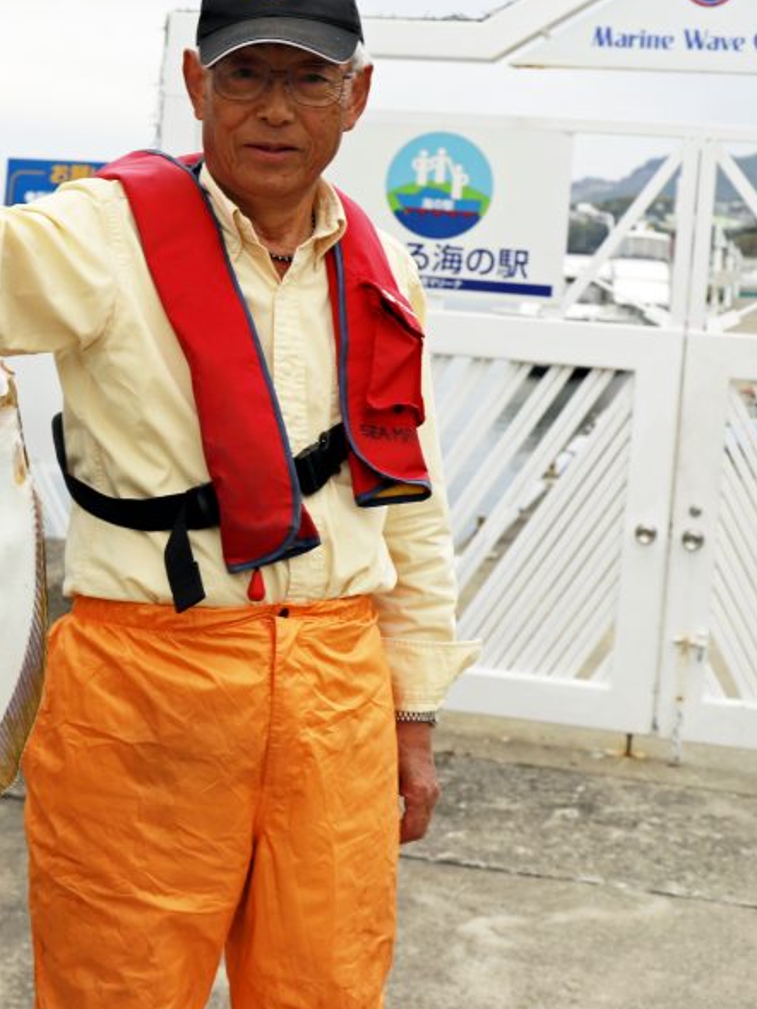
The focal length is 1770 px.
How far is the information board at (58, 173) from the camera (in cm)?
674.2
